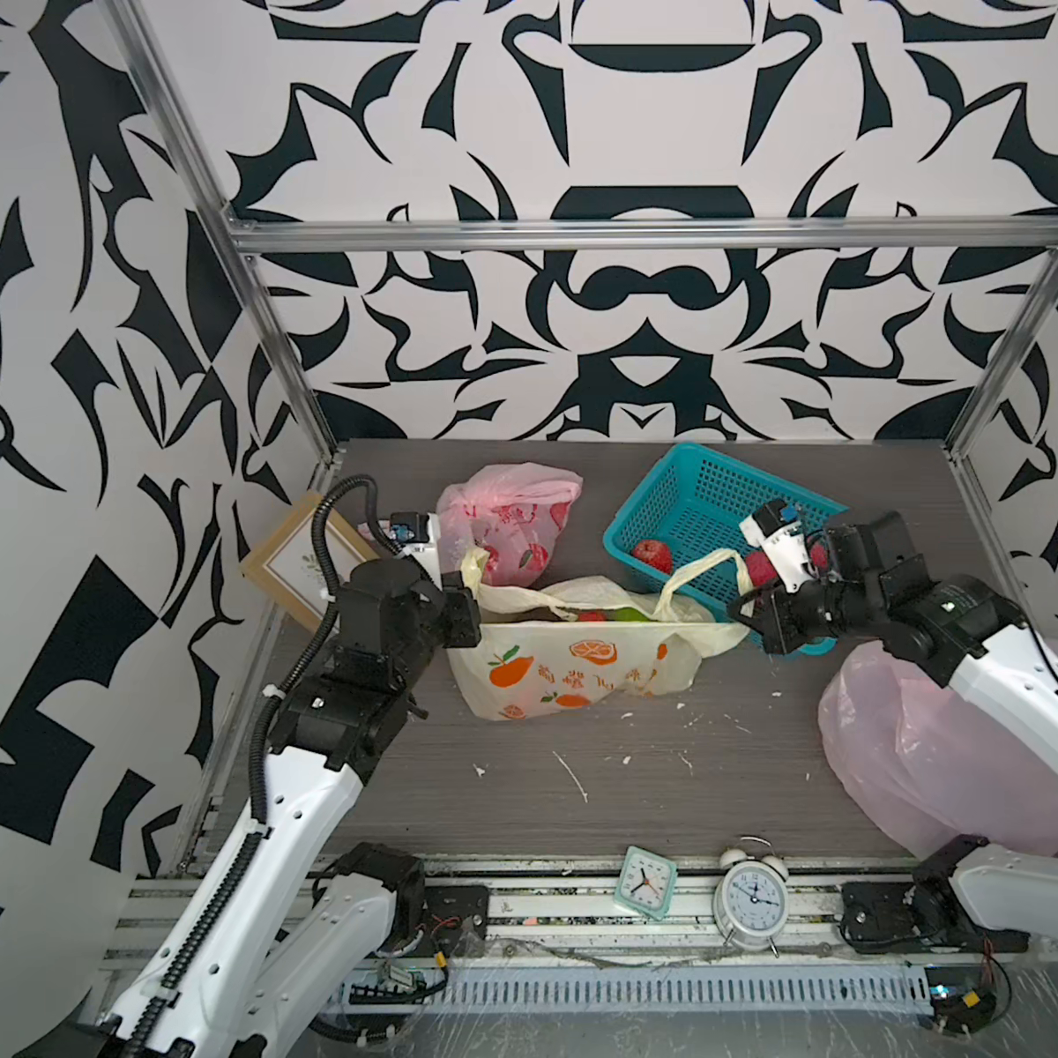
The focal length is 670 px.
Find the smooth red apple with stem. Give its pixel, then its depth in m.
(648, 551), 1.009 m
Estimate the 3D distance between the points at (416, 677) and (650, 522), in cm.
54.0
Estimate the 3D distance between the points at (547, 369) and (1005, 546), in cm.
84.3
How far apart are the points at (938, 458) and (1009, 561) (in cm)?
21.9
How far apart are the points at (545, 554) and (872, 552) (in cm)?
53.5
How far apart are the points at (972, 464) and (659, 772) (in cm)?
85.5
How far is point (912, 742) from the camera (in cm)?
67.7
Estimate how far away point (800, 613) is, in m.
0.652
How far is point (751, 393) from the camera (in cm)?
119.6
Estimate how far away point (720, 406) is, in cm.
121.8
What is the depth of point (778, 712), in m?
0.920
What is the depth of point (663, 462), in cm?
106.6
